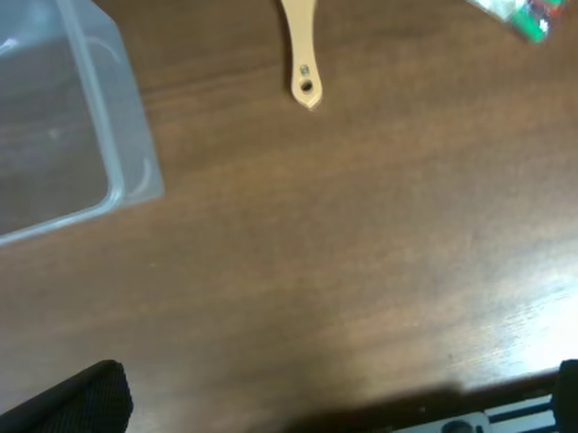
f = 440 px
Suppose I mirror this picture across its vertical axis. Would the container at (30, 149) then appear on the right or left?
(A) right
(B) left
(A)

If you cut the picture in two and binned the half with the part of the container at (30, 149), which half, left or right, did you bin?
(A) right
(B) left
(B)

